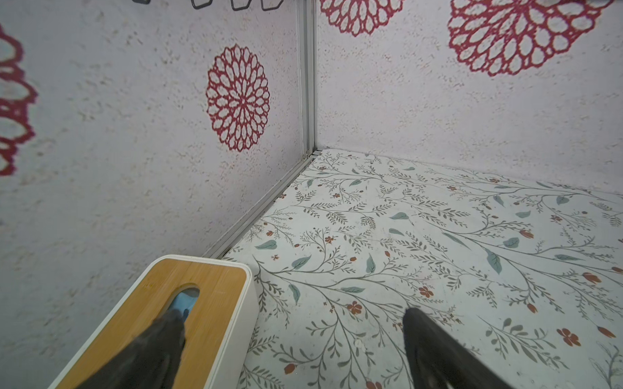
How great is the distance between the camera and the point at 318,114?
2.099 feet

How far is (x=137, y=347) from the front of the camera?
0.066 m

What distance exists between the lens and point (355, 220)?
0.390 metres

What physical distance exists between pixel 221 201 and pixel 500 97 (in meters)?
0.569

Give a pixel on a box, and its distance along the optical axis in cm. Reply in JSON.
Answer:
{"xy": [215, 282], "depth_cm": 23.1}

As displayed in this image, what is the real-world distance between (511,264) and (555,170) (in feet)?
1.017

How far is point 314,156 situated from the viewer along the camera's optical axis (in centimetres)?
63.2

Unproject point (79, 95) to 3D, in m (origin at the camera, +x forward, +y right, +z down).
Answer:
(0.206, -0.226, -0.090)

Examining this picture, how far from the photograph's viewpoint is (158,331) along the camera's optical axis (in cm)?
7.3

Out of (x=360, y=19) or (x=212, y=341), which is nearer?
(x=212, y=341)

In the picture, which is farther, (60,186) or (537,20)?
(537,20)

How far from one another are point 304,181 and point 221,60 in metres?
0.256

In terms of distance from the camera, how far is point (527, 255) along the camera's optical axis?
0.330 metres

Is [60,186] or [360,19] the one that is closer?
[60,186]

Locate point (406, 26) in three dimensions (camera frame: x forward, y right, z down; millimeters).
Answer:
(470, 190, -317)

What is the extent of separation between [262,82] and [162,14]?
0.206m

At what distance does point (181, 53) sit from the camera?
0.939 feet

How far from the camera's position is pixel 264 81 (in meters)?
0.448
